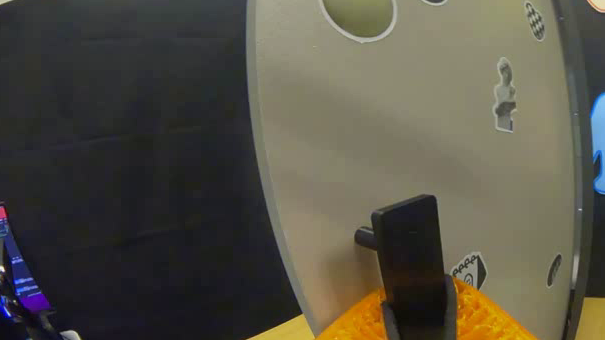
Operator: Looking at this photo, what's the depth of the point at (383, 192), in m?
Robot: 0.143 m
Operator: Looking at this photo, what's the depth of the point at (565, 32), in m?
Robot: 0.249 m
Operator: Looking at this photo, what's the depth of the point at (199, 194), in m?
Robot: 0.859 m
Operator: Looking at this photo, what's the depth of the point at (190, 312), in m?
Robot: 0.845 m
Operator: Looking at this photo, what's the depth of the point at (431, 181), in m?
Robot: 0.158 m
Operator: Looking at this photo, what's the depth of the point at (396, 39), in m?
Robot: 0.146 m
